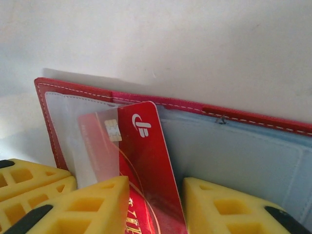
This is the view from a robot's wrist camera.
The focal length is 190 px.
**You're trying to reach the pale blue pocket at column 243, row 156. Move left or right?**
Right.

